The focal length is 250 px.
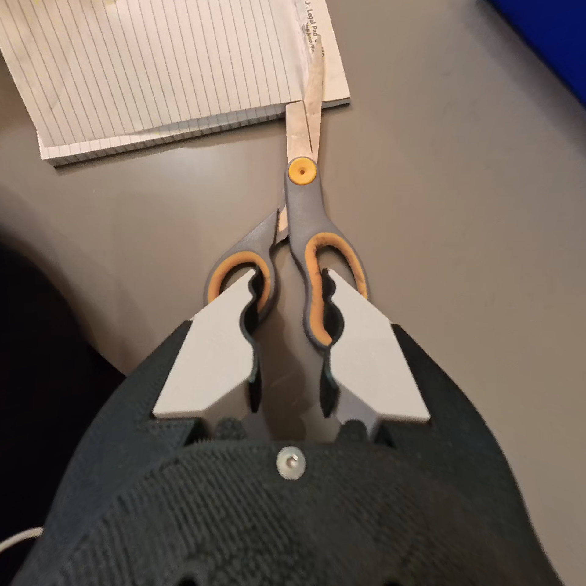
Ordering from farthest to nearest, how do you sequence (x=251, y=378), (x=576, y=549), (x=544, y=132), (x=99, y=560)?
(x=544, y=132), (x=576, y=549), (x=251, y=378), (x=99, y=560)

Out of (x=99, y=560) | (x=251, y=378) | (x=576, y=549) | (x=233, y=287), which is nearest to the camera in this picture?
(x=99, y=560)

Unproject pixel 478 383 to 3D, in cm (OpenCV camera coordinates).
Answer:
(11.2, 5.5, 14.8)

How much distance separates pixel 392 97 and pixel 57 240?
240 mm

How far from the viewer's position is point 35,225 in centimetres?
15.8

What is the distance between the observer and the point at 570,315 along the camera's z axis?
0.152 m

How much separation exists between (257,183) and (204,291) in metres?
0.078

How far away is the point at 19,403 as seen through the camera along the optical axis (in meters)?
0.121

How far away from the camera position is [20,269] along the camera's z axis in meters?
0.151

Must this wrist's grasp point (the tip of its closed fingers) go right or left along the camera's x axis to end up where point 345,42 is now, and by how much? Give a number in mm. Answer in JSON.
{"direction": "right", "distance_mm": 36}

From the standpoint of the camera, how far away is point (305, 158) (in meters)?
0.155

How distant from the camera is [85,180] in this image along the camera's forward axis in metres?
0.161

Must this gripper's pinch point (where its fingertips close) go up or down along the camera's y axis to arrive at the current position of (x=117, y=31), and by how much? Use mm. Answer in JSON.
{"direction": "up", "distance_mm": 157}

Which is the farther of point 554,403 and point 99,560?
point 554,403

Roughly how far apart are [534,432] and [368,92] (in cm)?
23.8

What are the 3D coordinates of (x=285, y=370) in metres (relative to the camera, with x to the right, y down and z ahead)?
(-0.005, 0.047, 0.149)

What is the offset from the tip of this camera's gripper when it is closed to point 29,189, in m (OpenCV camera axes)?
(-0.172, -0.053, 0.007)

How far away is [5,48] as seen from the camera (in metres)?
0.154

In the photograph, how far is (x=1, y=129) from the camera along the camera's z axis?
0.165 metres

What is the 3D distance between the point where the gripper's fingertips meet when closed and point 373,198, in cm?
7.1

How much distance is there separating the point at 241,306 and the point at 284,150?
0.119 m

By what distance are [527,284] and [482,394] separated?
0.245 ft

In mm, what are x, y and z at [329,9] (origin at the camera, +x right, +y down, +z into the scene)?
(26, -200, 173)

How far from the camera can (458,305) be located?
0.503ft

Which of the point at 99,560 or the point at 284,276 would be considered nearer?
the point at 99,560

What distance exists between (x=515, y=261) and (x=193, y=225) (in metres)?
0.207

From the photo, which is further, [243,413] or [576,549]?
[576,549]
